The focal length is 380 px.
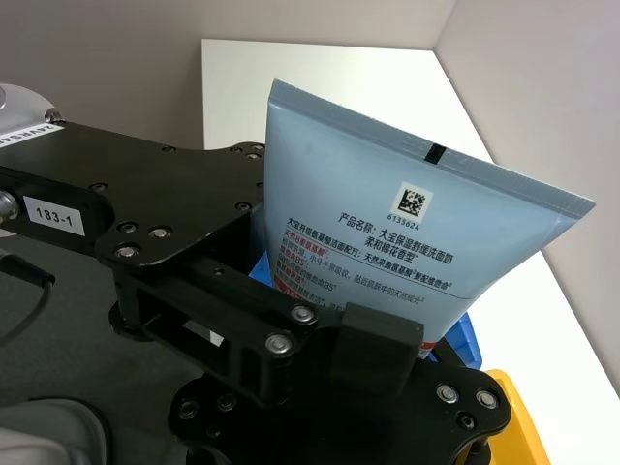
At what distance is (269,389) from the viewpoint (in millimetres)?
96

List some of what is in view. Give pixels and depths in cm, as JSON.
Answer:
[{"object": "tube", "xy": [387, 233], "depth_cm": 9.5}]

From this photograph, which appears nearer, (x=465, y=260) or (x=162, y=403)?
(x=465, y=260)

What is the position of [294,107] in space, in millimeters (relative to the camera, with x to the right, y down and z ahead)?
(-4, -30, 90)

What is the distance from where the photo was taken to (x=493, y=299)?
0.525m

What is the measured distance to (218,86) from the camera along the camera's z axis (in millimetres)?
659

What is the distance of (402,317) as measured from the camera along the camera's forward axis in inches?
3.99

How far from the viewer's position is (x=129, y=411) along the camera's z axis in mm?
972

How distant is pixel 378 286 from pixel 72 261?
1.307m

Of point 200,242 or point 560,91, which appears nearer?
point 200,242

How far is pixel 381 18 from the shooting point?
2.349 ft

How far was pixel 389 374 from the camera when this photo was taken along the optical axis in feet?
0.338

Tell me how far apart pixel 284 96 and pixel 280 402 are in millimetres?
80

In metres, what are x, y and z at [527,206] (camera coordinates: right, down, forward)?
(0.049, -0.006, 0.087)

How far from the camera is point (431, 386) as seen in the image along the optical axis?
4.39 inches

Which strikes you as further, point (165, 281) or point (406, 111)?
point (406, 111)

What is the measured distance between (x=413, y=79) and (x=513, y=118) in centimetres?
20.5

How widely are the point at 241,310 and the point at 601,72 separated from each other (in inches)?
21.04
